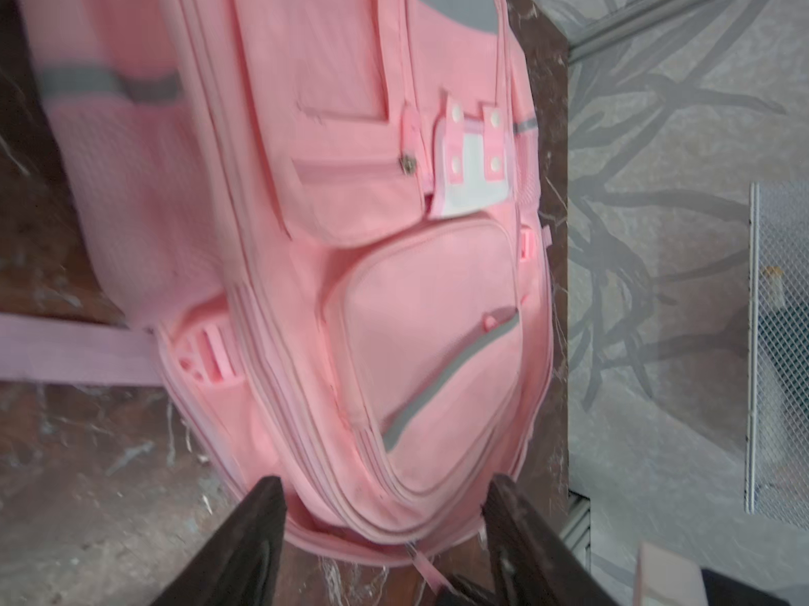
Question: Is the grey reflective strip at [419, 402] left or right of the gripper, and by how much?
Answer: Right: 2.2cm

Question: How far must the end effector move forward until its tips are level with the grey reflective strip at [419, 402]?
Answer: Around 10.3cm

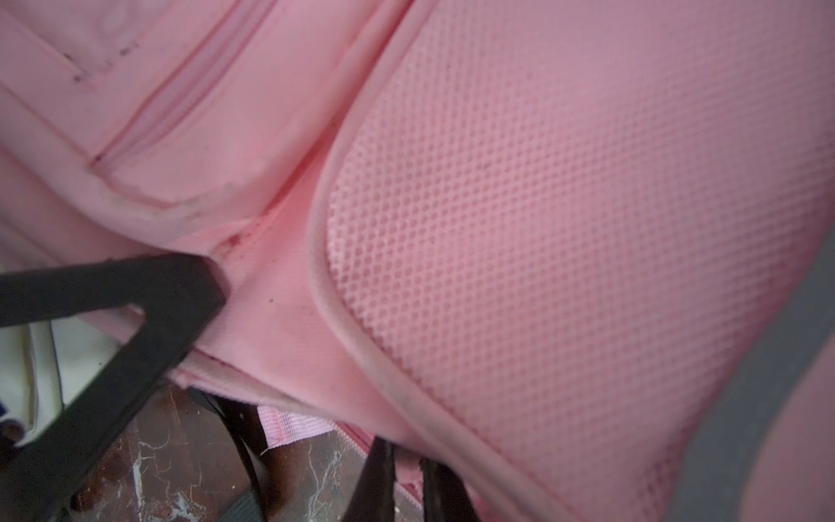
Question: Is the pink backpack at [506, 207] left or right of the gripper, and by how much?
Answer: Right: 2.2cm

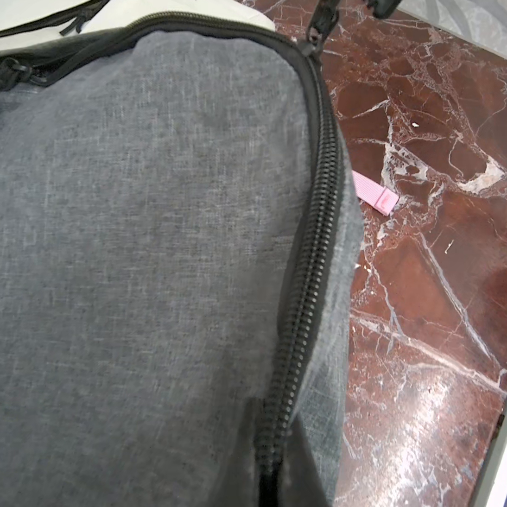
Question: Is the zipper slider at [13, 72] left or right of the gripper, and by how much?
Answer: Left: 15.1cm

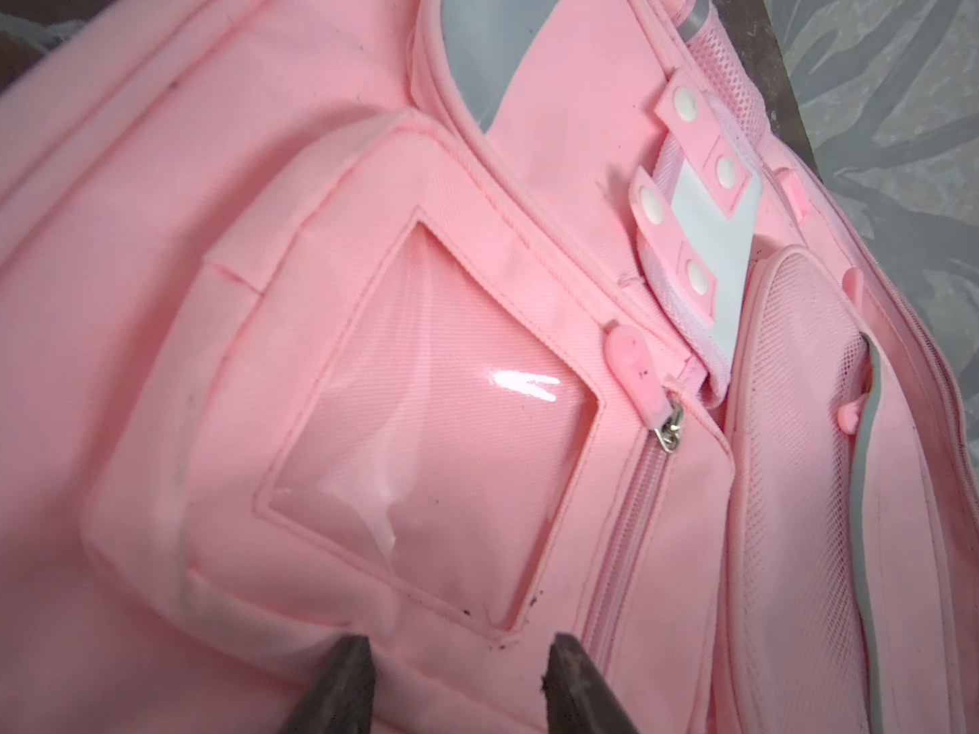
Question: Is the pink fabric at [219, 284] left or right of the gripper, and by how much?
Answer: Left: 4.3cm

